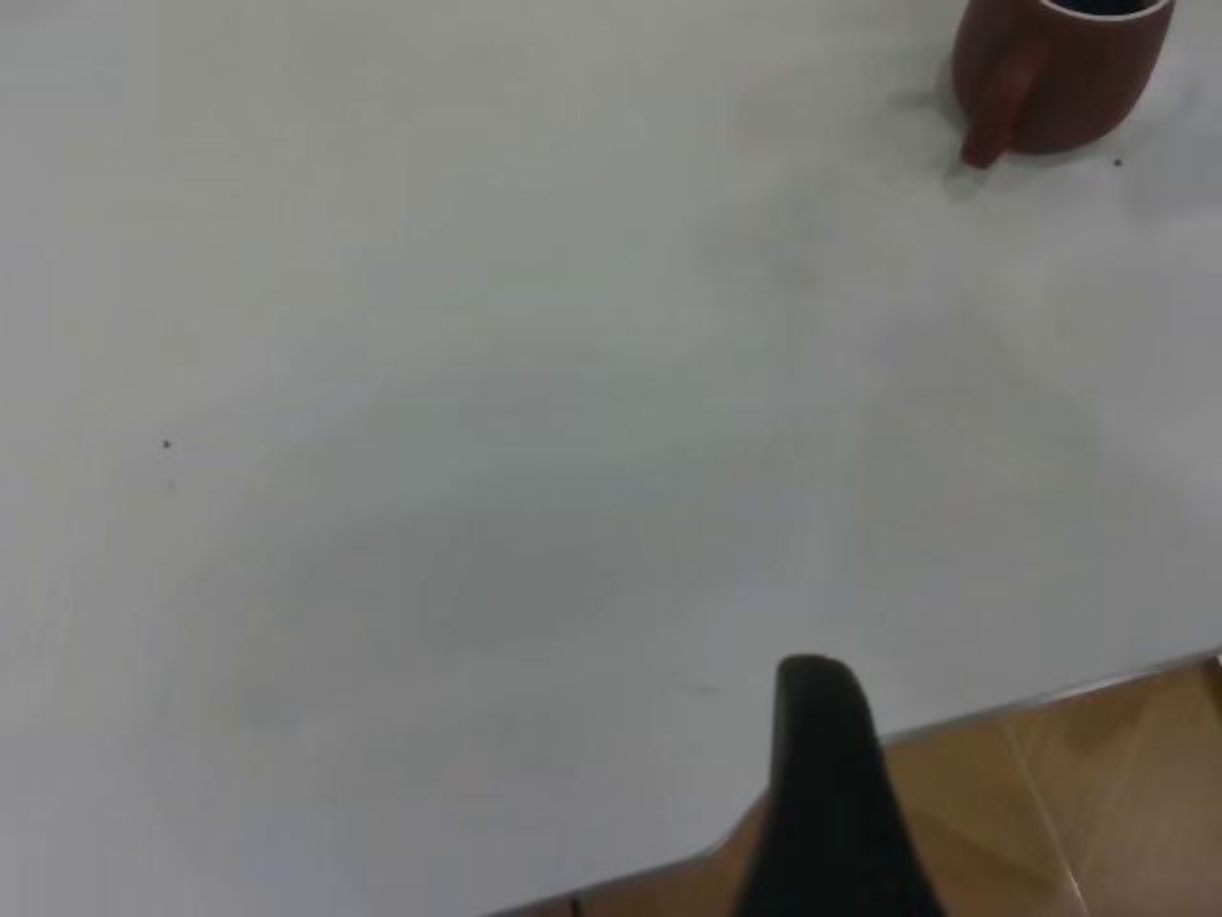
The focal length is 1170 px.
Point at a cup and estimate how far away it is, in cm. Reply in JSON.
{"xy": [1060, 86], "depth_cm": 54.3}
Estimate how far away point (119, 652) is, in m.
0.495
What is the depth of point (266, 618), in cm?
50.1
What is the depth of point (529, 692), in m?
0.484
